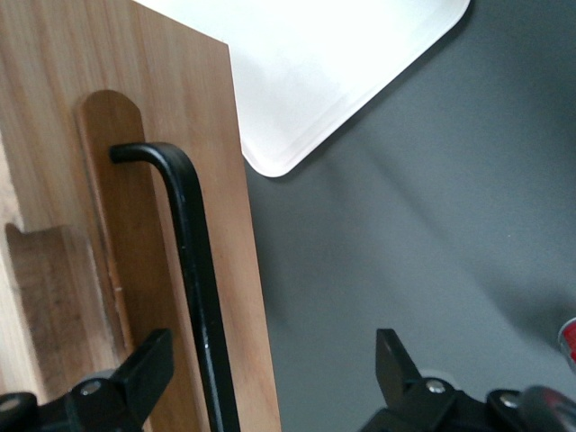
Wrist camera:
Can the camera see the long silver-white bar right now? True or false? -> False.
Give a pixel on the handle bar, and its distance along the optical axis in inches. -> (193, 271), 5.1 inches
